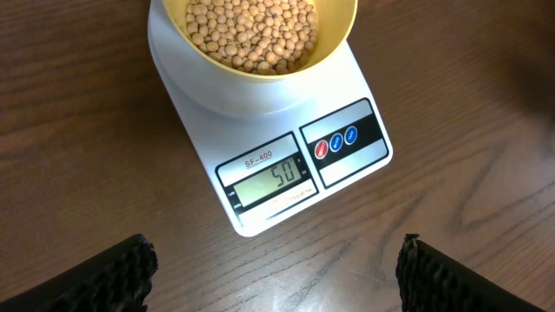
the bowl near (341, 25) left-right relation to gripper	Right.
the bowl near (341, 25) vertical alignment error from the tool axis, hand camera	Up by 3 inches.
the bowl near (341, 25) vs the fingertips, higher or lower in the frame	Higher.
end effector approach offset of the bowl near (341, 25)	5 inches.
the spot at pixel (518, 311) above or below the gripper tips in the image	Below.
